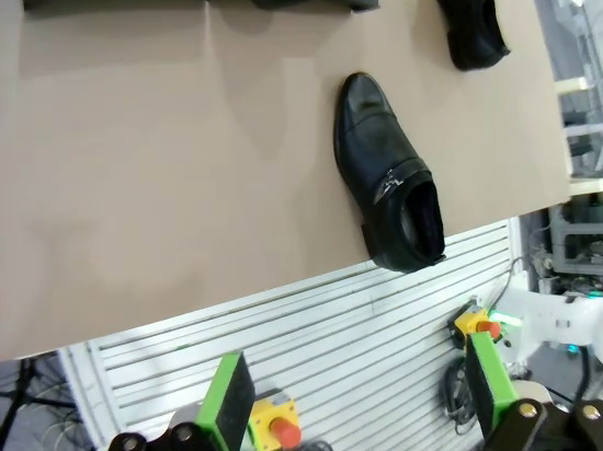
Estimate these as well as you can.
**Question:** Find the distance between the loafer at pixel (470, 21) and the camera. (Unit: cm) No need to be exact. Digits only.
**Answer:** 59

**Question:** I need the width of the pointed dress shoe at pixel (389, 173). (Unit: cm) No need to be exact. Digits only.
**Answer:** 10

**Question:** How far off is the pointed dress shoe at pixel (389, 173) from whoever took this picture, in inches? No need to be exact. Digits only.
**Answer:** 19

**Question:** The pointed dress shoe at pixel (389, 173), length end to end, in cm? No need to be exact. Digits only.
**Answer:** 27

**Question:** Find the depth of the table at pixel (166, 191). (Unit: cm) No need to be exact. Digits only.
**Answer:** 39

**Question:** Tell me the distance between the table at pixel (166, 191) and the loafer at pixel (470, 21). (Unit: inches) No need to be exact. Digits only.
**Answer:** 22

